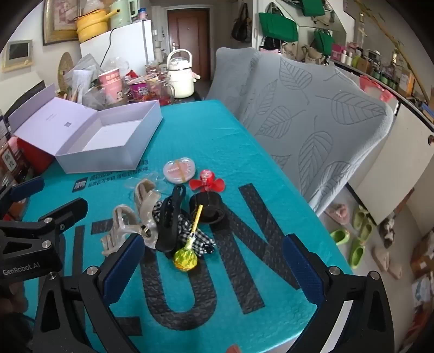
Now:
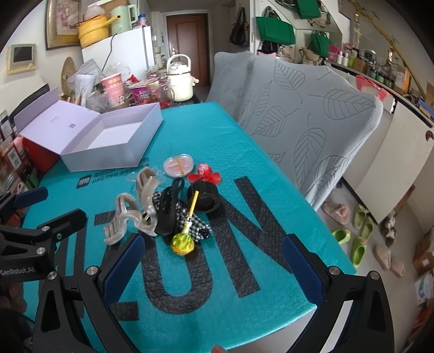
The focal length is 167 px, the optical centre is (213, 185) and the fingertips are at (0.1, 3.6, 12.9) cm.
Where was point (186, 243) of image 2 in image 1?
[189, 259]
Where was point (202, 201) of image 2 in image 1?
[205, 212]
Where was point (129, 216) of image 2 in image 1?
[127, 231]
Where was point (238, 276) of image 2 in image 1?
[243, 293]
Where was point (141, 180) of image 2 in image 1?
[140, 194]
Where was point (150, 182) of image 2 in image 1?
[150, 197]
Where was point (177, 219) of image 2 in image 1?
[179, 232]
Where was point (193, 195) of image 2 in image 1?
[196, 208]
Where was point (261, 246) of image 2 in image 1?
[267, 260]
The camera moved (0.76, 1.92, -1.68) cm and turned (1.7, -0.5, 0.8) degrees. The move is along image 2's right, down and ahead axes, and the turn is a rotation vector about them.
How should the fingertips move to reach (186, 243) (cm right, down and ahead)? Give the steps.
Same point in image 1: (189, 259)
Lens distortion: too large to triangulate
Estimated depth: about 18.0 cm
Right of the camera: about -3.1 cm
Down from the camera: about 6.5 cm
Offset = (right, down, depth) - fingertips = (-3.1, 6.5, 18.0) - (0.1, 3.6, 12.9) = (-3.2, 2.9, 5.1) cm
If I closed now, would that point be between the fingertips? no
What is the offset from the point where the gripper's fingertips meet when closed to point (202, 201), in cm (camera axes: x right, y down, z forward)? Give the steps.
Same point in image 1: (205, 212)
Lens distortion: small
With the camera's turn undone = (205, 212) rotated by (-1.7, 0.5, -0.8) degrees = (207, 217)
Disparity in y = 217 - 201 = 16 px
Pixels from centre = 217 - 185 = 32 px
Depth = (focal length * move down - pixels from centre * move ahead) / disparity = (167 * 1.92 - 32 * (-1.68)) / 16 = (320.64 - (-53.76)) / 16 = 374.4 / 16 = 23.4 cm
Right of the camera = (x - centre x) * depth / focal length = (202 - 213) * 23.4 / 167 = -1.5 cm
Down from the camera = (y - centre y) * depth / focal length = (201 - 185) * 23.4 / 167 = 2.2 cm
Offset = (right, down, depth) - fingertips = (-1.5, 2.2, 23.4) - (0.1, 3.6, 12.9) = (-1.6, -1.4, 10.5) cm
If I closed now, would that point be between the fingertips? no
